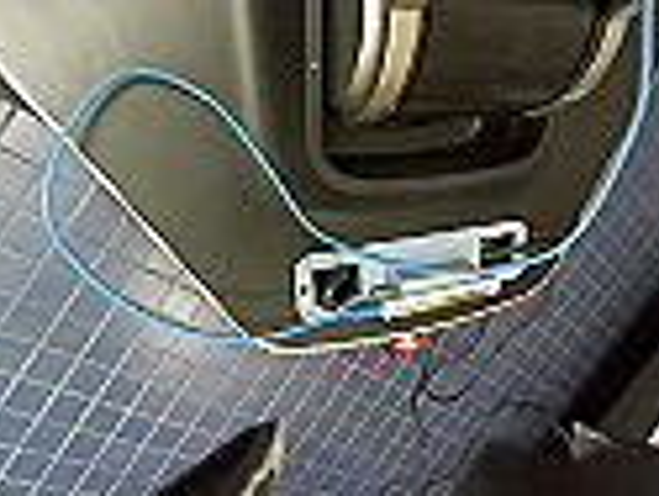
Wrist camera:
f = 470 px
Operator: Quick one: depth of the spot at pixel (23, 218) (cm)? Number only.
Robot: 56.4
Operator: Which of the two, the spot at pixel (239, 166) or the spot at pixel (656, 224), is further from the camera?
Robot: spot at pixel (656, 224)
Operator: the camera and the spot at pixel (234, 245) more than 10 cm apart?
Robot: Yep.
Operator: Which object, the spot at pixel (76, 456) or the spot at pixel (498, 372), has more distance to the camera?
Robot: spot at pixel (498, 372)
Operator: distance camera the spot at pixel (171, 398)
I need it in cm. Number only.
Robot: 72.2
